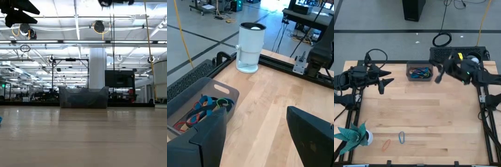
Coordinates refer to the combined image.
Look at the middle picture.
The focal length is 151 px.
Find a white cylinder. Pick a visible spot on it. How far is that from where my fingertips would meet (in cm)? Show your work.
Where the fingertips would meet: pixel (255, 111), depth ≈ 11.0 cm
White cylinder: pixel (250, 49), depth ≈ 60.2 cm
Forward = object depth − fingertip depth = 60.2 − 11.0 = 49.2 cm
Right of the fingertips ≈ 2.3 cm
Down from the fingertips ≈ -16.3 cm
Straight-line distance = √(forward² + right² + down²) = √(49.2² + 2.3² + (-16.3)²) = 51.9 cm
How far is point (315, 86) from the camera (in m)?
0.659
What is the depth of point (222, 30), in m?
3.399
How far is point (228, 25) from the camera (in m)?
3.737
